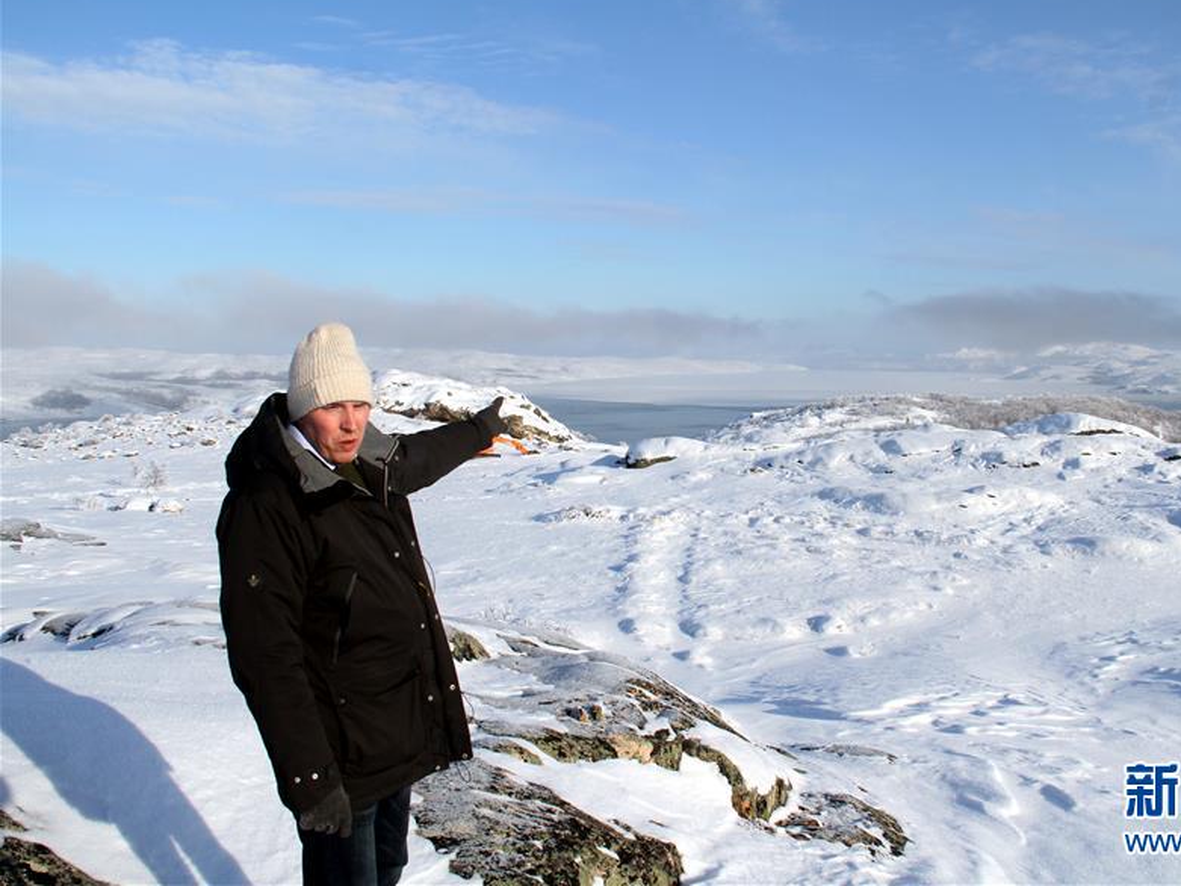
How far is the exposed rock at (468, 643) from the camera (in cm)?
616.8
